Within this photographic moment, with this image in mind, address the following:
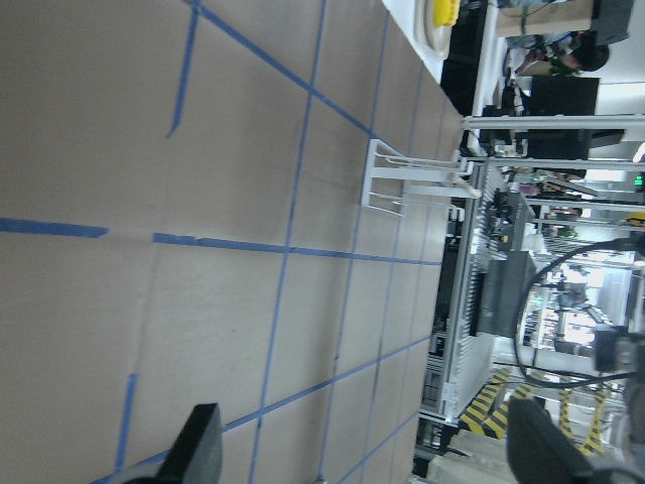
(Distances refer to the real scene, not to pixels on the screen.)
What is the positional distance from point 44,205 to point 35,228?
0.02m

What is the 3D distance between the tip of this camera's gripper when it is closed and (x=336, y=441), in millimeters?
855

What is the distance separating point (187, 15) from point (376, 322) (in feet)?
2.51

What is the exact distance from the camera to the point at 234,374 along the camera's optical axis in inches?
24.29

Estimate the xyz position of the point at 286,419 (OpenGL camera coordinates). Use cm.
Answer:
(-6.2, -28.5, -75.6)

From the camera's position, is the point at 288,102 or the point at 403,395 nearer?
the point at 288,102

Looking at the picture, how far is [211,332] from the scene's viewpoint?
565 mm

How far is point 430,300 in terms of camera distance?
4.852 ft

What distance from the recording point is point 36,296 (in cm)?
37.4

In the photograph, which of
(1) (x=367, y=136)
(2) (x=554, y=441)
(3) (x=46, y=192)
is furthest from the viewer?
(1) (x=367, y=136)

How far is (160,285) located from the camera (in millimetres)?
487

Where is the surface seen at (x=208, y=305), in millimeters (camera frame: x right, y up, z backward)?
(-139, -73, -556)

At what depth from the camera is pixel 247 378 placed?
64.6 cm

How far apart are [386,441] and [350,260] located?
1.989 ft

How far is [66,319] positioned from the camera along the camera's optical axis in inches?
15.66

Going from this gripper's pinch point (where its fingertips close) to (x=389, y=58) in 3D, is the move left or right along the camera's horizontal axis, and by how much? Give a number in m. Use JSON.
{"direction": "right", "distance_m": 0.117}

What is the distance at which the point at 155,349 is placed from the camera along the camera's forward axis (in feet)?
1.61

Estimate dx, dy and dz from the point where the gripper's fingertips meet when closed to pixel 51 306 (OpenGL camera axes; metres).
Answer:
(-0.238, 0.006, -0.225)

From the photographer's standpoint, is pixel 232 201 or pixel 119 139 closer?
pixel 119 139

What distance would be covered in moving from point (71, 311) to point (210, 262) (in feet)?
0.57

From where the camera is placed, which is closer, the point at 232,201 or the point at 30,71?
the point at 30,71

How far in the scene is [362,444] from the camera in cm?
107.8

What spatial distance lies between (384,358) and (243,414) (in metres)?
0.56

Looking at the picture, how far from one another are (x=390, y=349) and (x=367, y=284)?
0.27m

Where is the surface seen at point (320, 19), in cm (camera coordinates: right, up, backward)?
(-0.7, 33.5, -69.9)

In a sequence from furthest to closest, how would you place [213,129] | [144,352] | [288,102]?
1. [288,102]
2. [213,129]
3. [144,352]

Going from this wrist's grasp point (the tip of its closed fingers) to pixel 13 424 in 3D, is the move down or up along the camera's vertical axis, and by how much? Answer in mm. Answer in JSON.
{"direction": "down", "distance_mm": 85}
